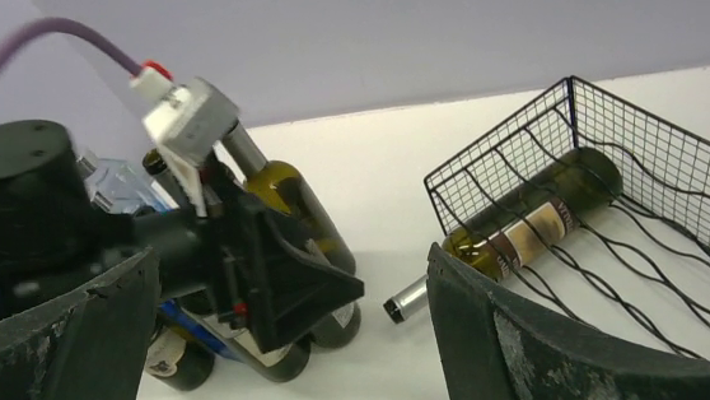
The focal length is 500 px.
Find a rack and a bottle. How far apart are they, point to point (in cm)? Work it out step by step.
Rack: at (663, 163), depth ≈ 57.7 cm
Bottle: at (177, 361), depth ≈ 60.8 cm
Gap in the image plane ≈ 62.2 cm
Depth gap = 60.8 - 57.7 = 3.1 cm
Straight-line distance = √(gap in the image plane² + depth gap²) = √(62.2² + 3.1²) = 62.3 cm
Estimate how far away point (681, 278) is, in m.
0.493
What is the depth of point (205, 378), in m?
0.652
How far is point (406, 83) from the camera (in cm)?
81.5
